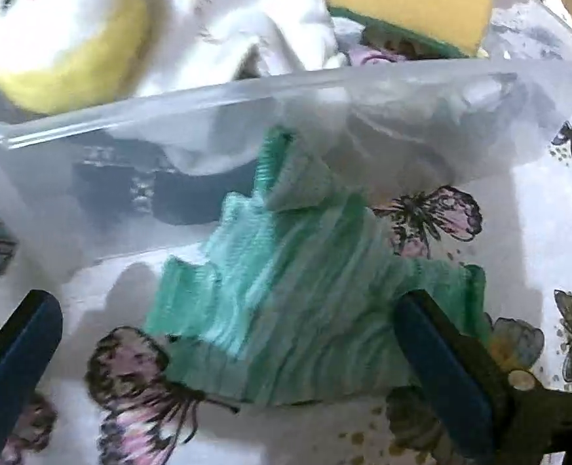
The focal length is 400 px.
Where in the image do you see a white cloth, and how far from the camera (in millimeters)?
(242, 12), 115 millimeters

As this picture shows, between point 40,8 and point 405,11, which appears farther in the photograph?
point 405,11

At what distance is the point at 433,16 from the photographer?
0.402 feet

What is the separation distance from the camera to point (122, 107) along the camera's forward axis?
8.2cm

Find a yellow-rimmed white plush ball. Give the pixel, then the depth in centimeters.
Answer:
[61,38], 7.1 centimeters

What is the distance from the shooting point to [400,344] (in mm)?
108

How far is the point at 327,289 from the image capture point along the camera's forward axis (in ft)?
0.36

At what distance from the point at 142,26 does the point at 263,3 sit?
5.1 centimetres

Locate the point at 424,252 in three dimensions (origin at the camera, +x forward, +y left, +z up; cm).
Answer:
(15.8, -5.7, -0.9)

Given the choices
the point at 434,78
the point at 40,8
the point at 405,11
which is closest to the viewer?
the point at 40,8

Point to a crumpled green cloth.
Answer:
(307, 300)

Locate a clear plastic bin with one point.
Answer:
[360, 97]

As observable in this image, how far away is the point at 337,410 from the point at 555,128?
6.92 inches

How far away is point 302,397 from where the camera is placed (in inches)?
4.56

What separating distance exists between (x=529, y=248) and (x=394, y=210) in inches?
2.83

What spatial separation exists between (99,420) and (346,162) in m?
0.12

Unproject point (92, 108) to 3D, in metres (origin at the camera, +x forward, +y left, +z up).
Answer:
(0.080, 0.043, 0.027)

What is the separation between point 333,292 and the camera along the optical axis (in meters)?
0.11

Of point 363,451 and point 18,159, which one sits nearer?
point 18,159

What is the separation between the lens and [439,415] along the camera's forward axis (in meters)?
0.08

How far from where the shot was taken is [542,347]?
0.457 ft
